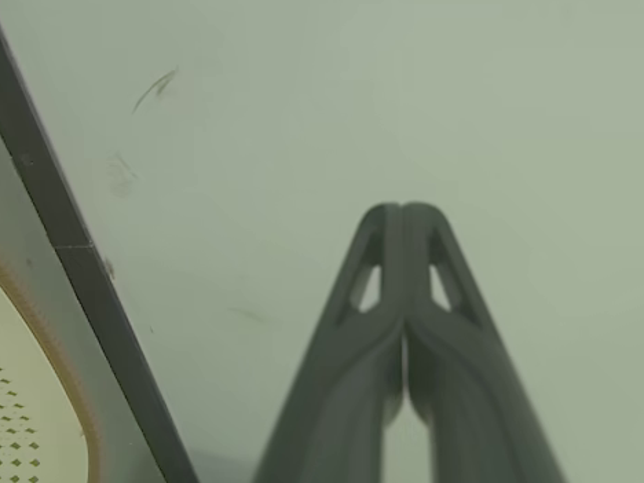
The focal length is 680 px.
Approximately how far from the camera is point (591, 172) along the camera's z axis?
510 mm

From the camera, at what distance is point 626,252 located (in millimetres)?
546

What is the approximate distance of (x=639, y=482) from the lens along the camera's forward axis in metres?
0.723

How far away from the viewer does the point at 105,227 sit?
684 millimetres

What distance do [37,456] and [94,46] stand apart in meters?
0.314

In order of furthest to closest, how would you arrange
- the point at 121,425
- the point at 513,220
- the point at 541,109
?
the point at 121,425 > the point at 513,220 > the point at 541,109

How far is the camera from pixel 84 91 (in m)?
0.587

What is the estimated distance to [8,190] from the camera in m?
0.644

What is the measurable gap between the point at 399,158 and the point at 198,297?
0.898 ft

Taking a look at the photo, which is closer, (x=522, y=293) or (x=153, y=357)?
(x=522, y=293)

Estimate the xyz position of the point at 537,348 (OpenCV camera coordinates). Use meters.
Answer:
(0.203, 0.102, 0.641)

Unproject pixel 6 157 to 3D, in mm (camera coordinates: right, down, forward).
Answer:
(-282, -77, 638)

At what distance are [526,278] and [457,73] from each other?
0.205 meters

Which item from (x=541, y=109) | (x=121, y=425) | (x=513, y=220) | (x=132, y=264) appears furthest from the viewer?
(x=121, y=425)

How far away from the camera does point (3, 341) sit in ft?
1.631

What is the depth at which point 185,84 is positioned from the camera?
55.8cm

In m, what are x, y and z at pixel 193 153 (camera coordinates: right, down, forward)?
(-0.111, -0.077, 0.600)

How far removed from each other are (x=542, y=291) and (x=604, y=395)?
145mm

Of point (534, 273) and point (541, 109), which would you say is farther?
point (534, 273)

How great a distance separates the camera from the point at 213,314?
72.3 centimetres

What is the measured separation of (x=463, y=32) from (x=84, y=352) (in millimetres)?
514

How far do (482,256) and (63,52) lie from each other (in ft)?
1.281

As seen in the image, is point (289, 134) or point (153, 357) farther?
point (153, 357)
